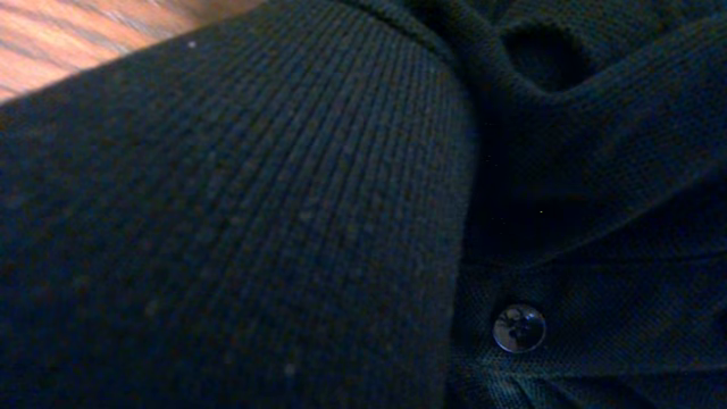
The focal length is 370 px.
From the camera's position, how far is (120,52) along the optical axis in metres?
0.078

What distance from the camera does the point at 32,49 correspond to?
74mm
